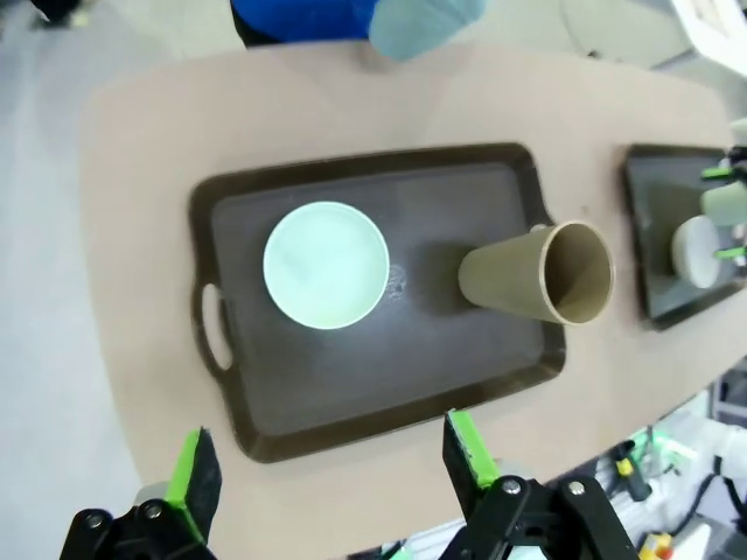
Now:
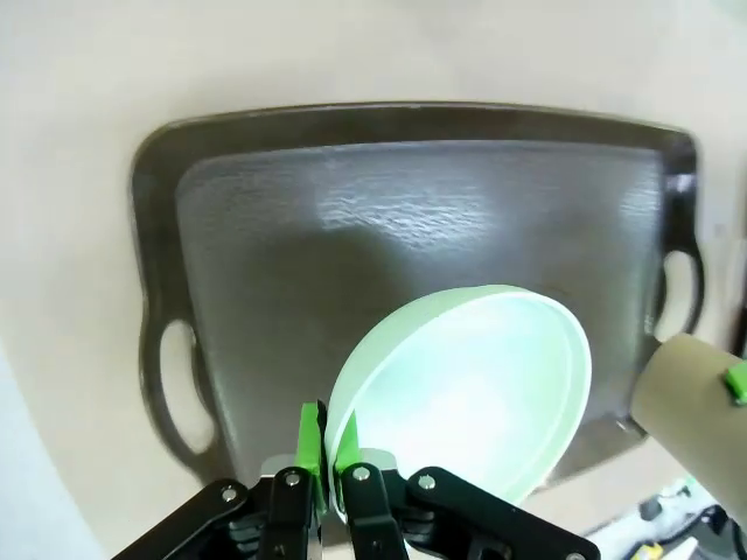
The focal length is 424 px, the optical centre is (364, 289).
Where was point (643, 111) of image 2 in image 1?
[489, 138]
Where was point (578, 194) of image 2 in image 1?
[444, 197]
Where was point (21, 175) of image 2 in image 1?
[118, 210]
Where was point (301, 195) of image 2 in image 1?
[277, 213]
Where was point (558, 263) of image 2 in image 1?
[439, 240]
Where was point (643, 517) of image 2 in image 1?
[634, 497]
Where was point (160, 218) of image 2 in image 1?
[203, 227]
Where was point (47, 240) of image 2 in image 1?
[133, 246]
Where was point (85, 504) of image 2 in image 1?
[137, 439]
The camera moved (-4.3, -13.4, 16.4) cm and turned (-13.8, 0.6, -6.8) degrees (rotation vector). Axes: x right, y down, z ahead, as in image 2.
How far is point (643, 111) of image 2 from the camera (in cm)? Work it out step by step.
In image 1: (489, 138)
Lens distortion: too large to triangulate
Estimated depth ~ 25.8 cm
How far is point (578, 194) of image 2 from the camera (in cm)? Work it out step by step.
In image 1: (444, 197)
Lens distortion: too large to triangulate
Estimated depth ~ 25.9 cm
